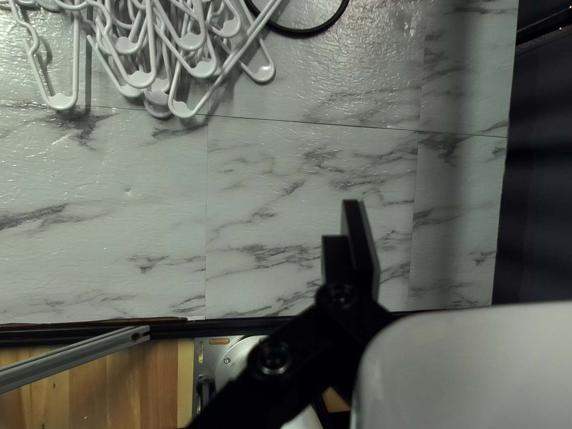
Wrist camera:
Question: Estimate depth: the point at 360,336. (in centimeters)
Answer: Roughly 9.0 cm from the viewpoint.

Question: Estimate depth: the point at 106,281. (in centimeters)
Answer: Roughly 56.2 cm from the viewpoint.

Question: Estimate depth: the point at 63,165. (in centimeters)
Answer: Roughly 53.6 cm from the viewpoint.

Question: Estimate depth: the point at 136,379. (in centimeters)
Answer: Roughly 58.8 cm from the viewpoint.

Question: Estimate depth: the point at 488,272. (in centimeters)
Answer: Roughly 68.4 cm from the viewpoint.

